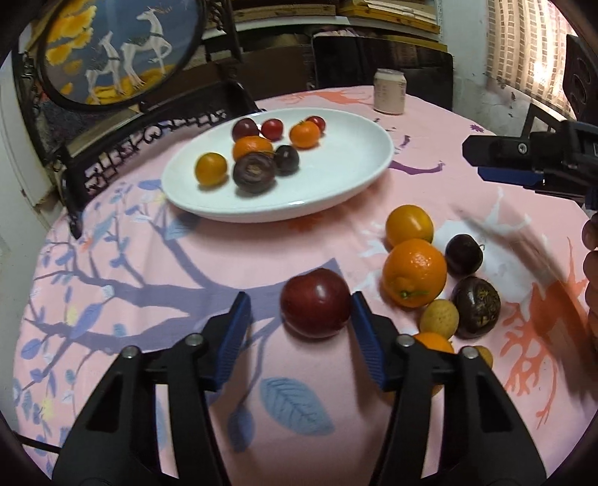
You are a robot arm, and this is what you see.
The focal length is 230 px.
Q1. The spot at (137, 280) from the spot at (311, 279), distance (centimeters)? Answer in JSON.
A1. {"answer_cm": 15.2}

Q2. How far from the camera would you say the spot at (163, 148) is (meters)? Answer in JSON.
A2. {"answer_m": 0.356}

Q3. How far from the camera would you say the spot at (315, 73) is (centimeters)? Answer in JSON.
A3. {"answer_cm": 87.9}

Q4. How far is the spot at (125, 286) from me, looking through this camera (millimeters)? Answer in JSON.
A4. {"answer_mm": 155}

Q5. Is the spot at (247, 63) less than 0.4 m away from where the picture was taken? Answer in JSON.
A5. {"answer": false}

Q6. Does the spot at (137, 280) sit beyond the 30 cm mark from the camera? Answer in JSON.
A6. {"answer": false}

